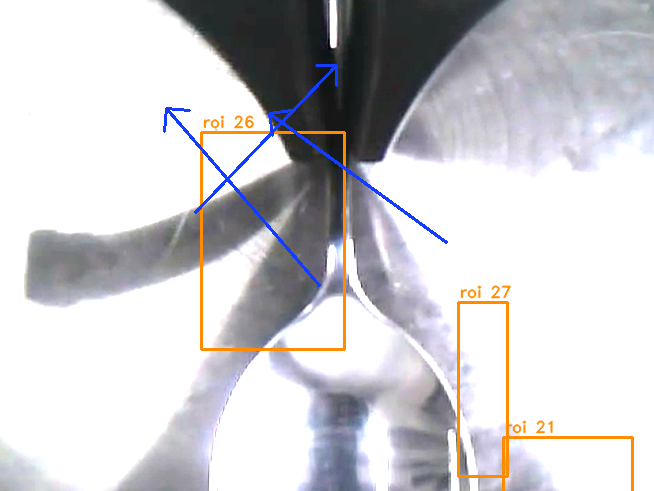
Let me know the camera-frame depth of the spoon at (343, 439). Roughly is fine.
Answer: I'd say 10 cm.
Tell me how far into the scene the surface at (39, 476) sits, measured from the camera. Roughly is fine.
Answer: It's about 11 cm away.
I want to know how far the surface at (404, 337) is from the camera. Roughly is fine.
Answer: Roughly 11 cm.
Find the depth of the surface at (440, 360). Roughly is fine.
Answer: Its depth is about 12 cm.
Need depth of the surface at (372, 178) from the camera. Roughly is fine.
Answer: 13 cm.
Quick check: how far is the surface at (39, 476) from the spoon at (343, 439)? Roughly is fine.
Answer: ~5 cm
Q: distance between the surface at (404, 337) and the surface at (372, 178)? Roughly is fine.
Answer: About 3 cm apart.
